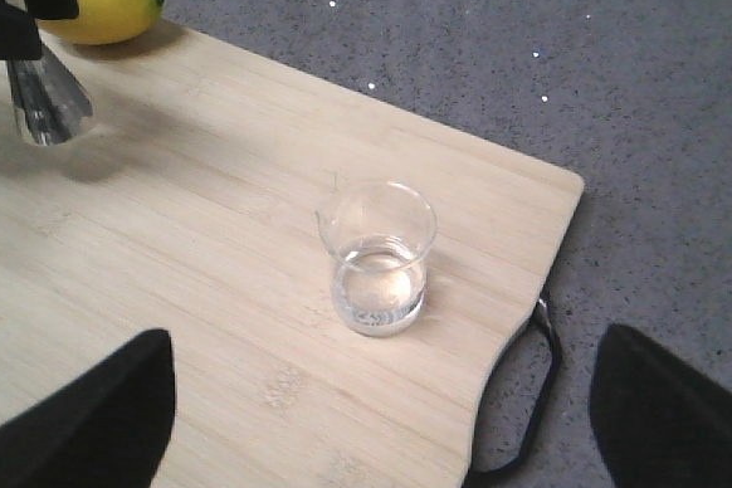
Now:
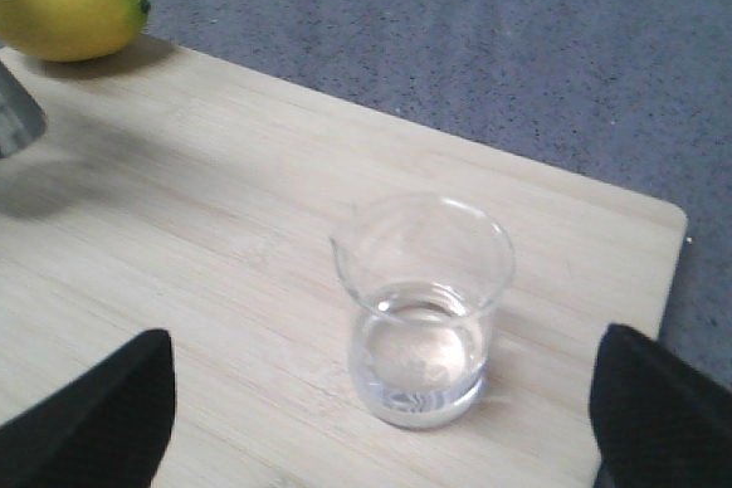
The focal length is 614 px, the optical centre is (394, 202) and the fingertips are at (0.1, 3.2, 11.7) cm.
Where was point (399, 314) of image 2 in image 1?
[364, 259]
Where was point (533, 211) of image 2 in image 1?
[469, 179]
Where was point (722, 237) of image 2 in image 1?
[615, 197]
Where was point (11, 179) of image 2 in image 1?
[69, 149]
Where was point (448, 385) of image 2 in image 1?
[397, 308]
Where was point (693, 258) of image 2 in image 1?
[589, 214]
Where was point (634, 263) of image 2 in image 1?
[539, 220]
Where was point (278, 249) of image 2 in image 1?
[278, 208]
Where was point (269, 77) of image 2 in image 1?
[264, 58]
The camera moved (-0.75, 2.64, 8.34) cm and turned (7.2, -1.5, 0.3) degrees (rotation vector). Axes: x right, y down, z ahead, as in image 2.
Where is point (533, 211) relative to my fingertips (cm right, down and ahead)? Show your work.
In image 1: (469, 179)
Lens distortion: small
With the camera's turn undone = (469, 179) rotated by (-7.2, 1.5, -0.3) degrees = (486, 256)
Disparity in x = 486 - 533 = -47 px
Pixels from centre = 486 - 394 = 92 px
Depth = (focal length × move right - pixels from centre × move ahead) / disparity = (614 × (-0.75) - 92 × 8.34) / (-47) = (-460.5 - 767.28) / (-47) = -1227.78 / (-47) = 26.1 cm
Right of the camera = (x - centre x) × depth / focal length = (533 - 394) × 26.1 / 614 = 5.9 cm
Down from the camera = (y - centre y) × depth / focal length = (211 - 202) × 26.1 / 614 = 0.4 cm
Offset = (right, down, depth) - fingertips = (5.9, 0.4, 26.1) - (0.1, 3.2, 11.7) = (5.8, -2.8, 14.4) cm
Between the fingers? no
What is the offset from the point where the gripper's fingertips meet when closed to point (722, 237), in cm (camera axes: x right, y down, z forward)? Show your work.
In image 1: (615, 197)
Lens distortion: small
With the camera's turn undone = (615, 197) rotated by (-7.2, 1.5, -0.3) degrees = (635, 274)
Disparity in x = 635 - 722 = -87 px
Pixels from centre = 635 - 394 = 241 px
Depth = (focal length × move right - pixels from centre × move ahead) / disparity = (614 × (-0.75) - 241 × 8.34) / (-87) = (-460.5 - 2009.94) / (-87) = -2470.44 / (-87) = 28.4 cm
Right of the camera ≈ 15.0 cm
Down from the camera ≈ 1.6 cm
Offset = (right, down, depth) - fingertips = (15.0, 1.6, 28.4) - (0.1, 3.2, 11.7) = (14.9, -1.6, 16.7) cm
Between the fingers? no
